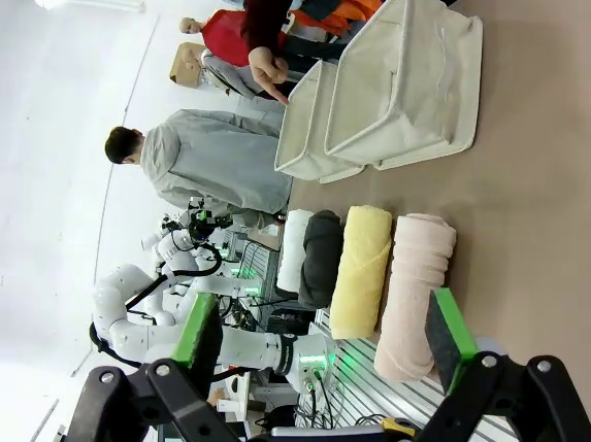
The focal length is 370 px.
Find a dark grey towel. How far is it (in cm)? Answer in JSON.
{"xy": [324, 235], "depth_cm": 78.4}
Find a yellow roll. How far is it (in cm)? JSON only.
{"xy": [367, 241], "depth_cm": 59.6}
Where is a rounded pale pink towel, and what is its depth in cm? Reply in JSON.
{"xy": [425, 240], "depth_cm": 44.9}
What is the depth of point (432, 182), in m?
0.55
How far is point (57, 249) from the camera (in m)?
3.93
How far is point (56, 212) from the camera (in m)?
3.94
